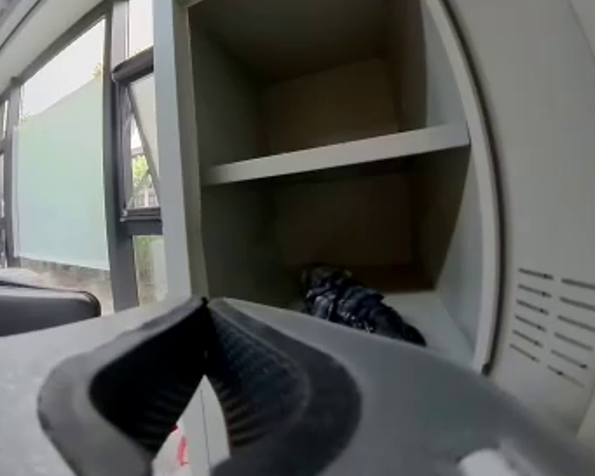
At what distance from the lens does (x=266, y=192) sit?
1.867ft

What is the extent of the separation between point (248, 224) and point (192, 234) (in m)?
0.207

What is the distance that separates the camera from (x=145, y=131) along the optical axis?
113.6 cm

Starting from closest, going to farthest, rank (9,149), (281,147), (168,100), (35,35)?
(168,100)
(281,147)
(35,35)
(9,149)

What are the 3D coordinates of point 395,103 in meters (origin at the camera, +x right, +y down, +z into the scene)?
(0.221, -0.265, 0.528)

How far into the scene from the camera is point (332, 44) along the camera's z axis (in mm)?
433

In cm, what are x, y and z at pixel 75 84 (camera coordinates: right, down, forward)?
(-151.7, -105.4, 118.5)

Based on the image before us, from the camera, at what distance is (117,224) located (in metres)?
1.133

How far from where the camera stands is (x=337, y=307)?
28.7 centimetres

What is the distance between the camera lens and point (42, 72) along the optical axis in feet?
4.112

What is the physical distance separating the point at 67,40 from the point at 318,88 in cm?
216.7

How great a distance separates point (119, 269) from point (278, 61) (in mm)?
1258

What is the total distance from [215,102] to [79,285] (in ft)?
5.922

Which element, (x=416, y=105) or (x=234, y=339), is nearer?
(x=234, y=339)

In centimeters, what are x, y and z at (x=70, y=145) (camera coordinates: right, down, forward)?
(-149.8, -57.0, 124.3)

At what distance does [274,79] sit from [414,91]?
1.093ft

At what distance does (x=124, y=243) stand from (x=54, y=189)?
931 mm

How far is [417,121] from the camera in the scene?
39.7cm

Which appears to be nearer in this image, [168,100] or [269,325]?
[269,325]

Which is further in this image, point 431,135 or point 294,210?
point 294,210

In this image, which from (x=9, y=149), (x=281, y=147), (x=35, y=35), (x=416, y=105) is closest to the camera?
(x=416, y=105)

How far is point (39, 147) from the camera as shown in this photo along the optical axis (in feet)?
4.412

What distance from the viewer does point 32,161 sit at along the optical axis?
1.395m
